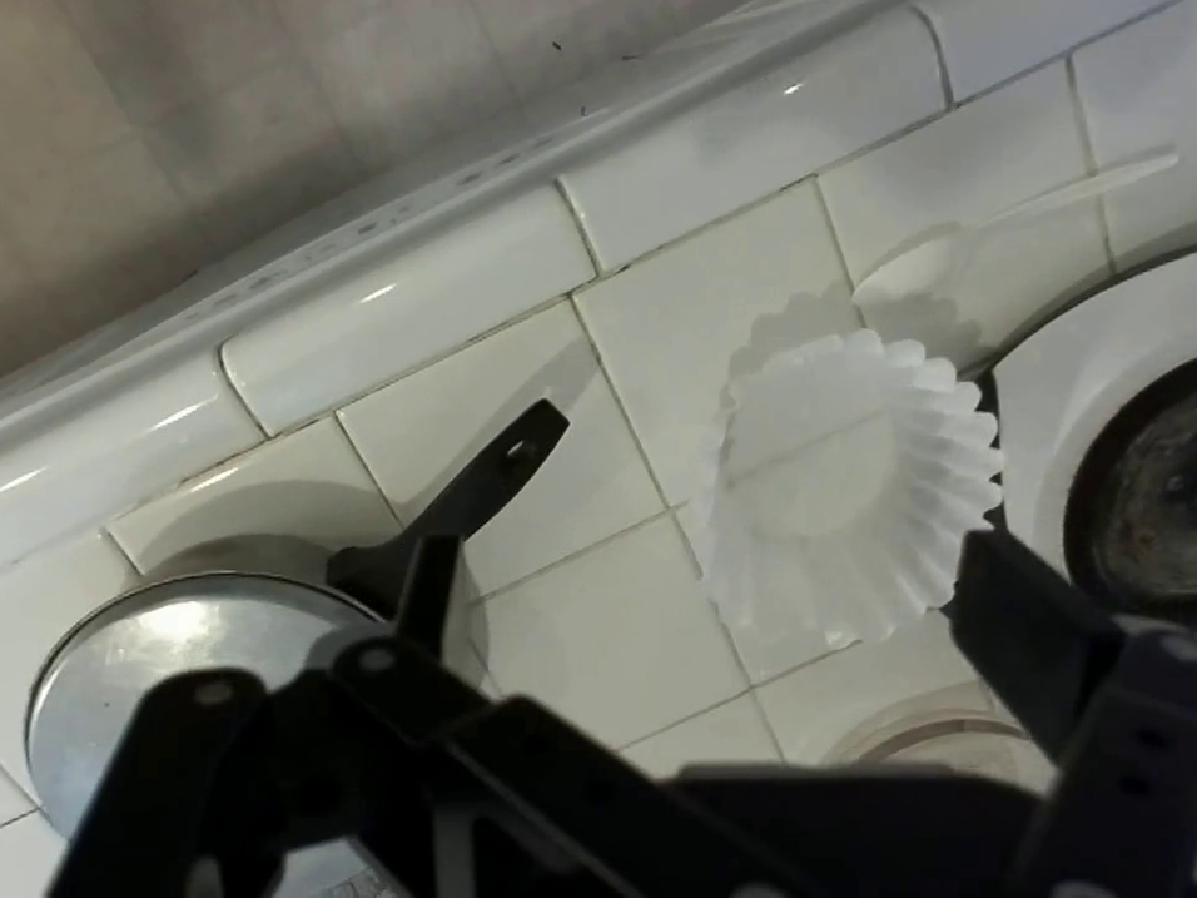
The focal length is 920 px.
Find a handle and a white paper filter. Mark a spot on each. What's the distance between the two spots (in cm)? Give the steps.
Handle: pixel (368, 570), depth ≈ 36.0 cm
White paper filter: pixel (835, 514), depth ≈ 43.0 cm
Gap in the image plane ≈ 20.6 cm
Depth gap = 43.0 - 36.0 = 7.0 cm
Straight-line distance = sqrt(gap in the image plane^2 + depth gap^2) = sqrt(20.6^2 + 7.0^2) = 21.8 cm
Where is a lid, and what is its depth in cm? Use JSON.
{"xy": [223, 618], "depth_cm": 33.8}
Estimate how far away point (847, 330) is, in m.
0.40
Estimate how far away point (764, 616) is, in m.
0.41
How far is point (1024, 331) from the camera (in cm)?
40.7
